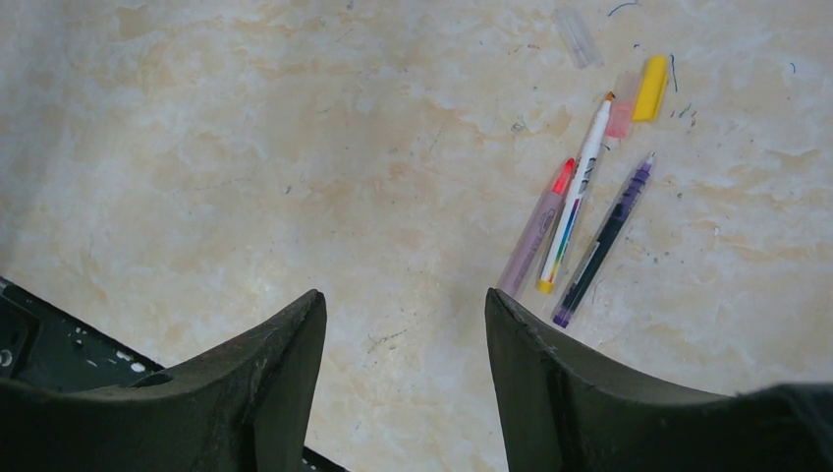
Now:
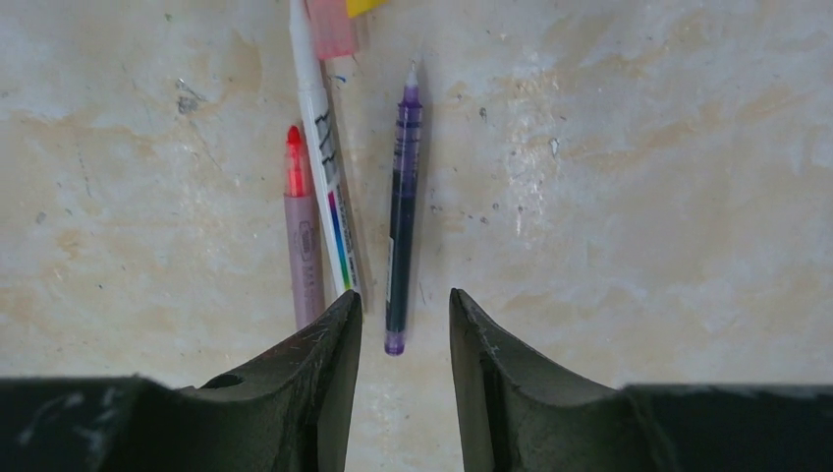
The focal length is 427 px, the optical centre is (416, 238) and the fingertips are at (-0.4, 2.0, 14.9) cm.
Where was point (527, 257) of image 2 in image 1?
[676, 297]
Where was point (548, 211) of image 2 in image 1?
[700, 271]
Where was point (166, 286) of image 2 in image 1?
[433, 218]
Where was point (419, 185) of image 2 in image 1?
[626, 220]
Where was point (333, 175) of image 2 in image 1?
[583, 191]
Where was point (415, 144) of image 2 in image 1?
[637, 193]
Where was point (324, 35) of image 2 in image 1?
[612, 124]
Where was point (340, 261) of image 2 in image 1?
[561, 243]
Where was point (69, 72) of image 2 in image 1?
[467, 91]
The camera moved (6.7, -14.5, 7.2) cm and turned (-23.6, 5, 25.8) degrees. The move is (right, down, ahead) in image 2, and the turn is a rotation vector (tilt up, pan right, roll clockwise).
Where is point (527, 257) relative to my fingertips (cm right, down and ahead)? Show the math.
Same point in image 1: (676, 297)
Lens distortion: small
Corrected for the turn = (676, 297) rotated by (23.6, -5, -25.8) degrees = (607, 7)
Shift in y = 7 - 257 = -250 px
Pixels from centre = 7 - 238 = -231 px
Depth = (focal length × move down - pixels from centre × move ahead) / shift = (427 × (-14.5) - (-231) × 7.2) / (-250) = (-6191.5 - (-1663.2)) / (-250) = -4528.3 / (-250) = 18.1 cm
Right of the camera = (x - centre x) × depth / focal length = (527 - 416) × 18.1 / 427 = 4.7 cm
Down from the camera = (y - centre y) × depth / focal length = (257 - 238) × 18.1 / 427 = 0.8 cm
Offset = (right, down, depth) - fingertips = (4.7, 0.8, 18.1) - (-0.4, 2.0, 14.9) = (5.1, -1.2, 3.2) cm
If I closed now, would that point be between the fingertips? no
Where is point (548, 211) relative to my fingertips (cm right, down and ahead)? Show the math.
Same point in image 1: (700, 271)
Lens distortion: small
Corrected for the turn = (700, 271) rotated by (23.6, -5, -25.8) degrees = (624, -33)
Shift in y = -33 - 211 = -244 px
Pixels from centre = -33 - 238 = -271 px
Depth = (focal length × move down - pixels from centre × move ahead) / shift = (427 × (-14.5) - (-271) × 7.2) / (-244) = (-6191.5 - (-1951.2)) / (-244) = -4240.3 / (-244) = 17.4 cm
Right of the camera = (x - centre x) × depth / focal length = (548 - 416) × 17.4 / 427 = 5.4 cm
Down from the camera = (y - centre y) × depth / focal length = (211 - 238) × 17.4 / 427 = -1.1 cm
Offset = (right, down, depth) - fingertips = (5.4, -1.1, 17.4) - (-0.4, 2.0, 14.9) = (5.8, -3.1, 2.5) cm
If I closed now, would that point be between the fingertips? no
